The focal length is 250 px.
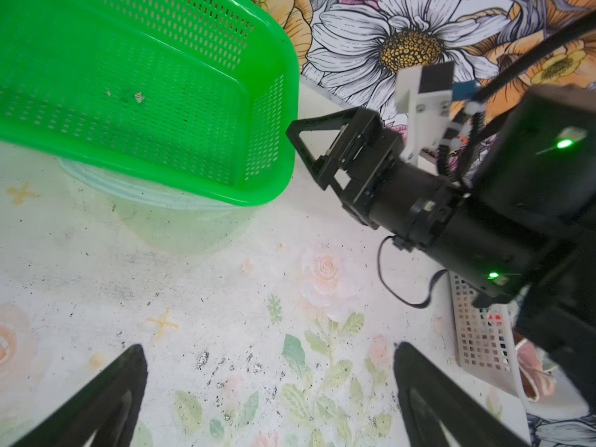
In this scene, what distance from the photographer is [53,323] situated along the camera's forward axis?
21.6cm

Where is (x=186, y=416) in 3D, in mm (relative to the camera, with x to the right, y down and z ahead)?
(-118, 190, 260)

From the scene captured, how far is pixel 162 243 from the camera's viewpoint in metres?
0.28

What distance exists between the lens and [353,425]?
37.0 centimetres

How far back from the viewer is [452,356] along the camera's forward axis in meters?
0.53

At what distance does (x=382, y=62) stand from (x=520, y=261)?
43.9 centimetres

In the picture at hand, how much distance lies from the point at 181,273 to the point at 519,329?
298 mm

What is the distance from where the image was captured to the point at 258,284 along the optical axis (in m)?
0.34

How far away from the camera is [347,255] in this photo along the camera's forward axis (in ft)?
1.44

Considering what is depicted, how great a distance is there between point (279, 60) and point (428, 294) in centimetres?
47.9

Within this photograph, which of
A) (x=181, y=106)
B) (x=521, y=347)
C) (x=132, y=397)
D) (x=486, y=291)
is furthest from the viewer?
(x=521, y=347)

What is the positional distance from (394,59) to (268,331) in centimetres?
49.4

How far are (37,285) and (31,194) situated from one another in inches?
3.32

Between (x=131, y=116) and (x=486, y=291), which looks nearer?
(x=486, y=291)

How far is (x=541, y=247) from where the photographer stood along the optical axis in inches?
6.76

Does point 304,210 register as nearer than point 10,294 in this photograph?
No

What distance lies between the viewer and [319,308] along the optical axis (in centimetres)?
38.4

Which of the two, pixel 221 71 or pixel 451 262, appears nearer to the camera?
pixel 451 262

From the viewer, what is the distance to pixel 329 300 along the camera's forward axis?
0.40 m

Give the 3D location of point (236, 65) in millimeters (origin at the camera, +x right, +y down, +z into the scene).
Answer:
(-95, -224, 368)

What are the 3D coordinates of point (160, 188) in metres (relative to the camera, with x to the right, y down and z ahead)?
(-0.170, -0.040, 0.294)

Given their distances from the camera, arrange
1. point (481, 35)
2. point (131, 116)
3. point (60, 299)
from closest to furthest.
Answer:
point (60, 299), point (131, 116), point (481, 35)

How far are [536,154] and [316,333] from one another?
12.07 inches
